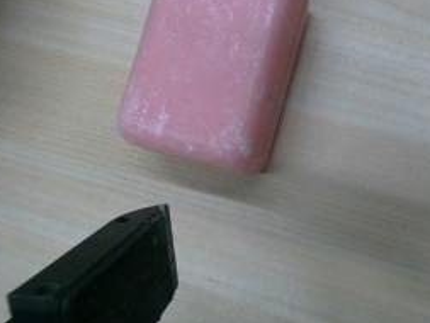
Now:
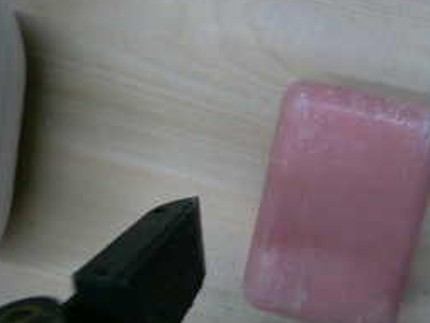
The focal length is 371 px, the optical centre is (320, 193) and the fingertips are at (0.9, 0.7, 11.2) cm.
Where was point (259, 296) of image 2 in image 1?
[127, 121]
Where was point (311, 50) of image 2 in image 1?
out of view
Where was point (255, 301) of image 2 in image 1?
[124, 128]
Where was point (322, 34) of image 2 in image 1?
out of view
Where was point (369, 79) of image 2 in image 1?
out of view
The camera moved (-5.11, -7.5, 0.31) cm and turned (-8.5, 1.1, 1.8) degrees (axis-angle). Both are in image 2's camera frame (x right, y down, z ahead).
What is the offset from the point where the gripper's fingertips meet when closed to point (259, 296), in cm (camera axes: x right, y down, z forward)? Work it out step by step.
Same point in image 1: (127, 121)
Lens distortion: small
Without the rotation = (127, 121) rotated by (8.5, -1.1, -1.8) degrees = (107, 67)
Shift in y = 67 − 296 = -229 px
Pixels from centre = 67 − 193 = -126 px
Depth = (focal length × move down − pixels from centre × move ahead) ÷ shift = (371 × (-7.5) − (-126) × 0.31) ÷ (-229) = (-2782.5 − (-39.06)) ÷ (-229) = -2743.44 ÷ (-229) = 12.0 cm
Right of the camera = (x − centre x) × depth ÷ focal length = (259 − 320) × 12.0 ÷ 371 = -2.0 cm
Down from the camera = (y − centre y) × depth ÷ focal length = (296 − 193) × 12.0 ÷ 371 = 3.3 cm
Offset = (right, down, depth) − fingertips = (-2.0, 3.3, 12.0) − (0.9, 0.7, 11.2) = (-2.9, 2.6, 0.8) cm
Between the fingers? no
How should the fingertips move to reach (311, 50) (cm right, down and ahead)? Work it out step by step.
Same point in image 1: out of view, so can't triangulate
Depth by eye ≈ 14.1 cm
Right of the camera = (x − centre x) × depth ÷ focal length = (311 − 320) × 14.1 ÷ 371 = -0.3 cm
Down from the camera = (y − centre y) × depth ÷ focal length = (50 − 193) × 14.1 ÷ 371 = -5.4 cm
Offset = (right, down, depth) − fingertips = (-0.3, -5.4, 14.1) − (0.9, 0.7, 11.2) = (-1.2, -6.1, 2.9) cm
Between the fingers? no
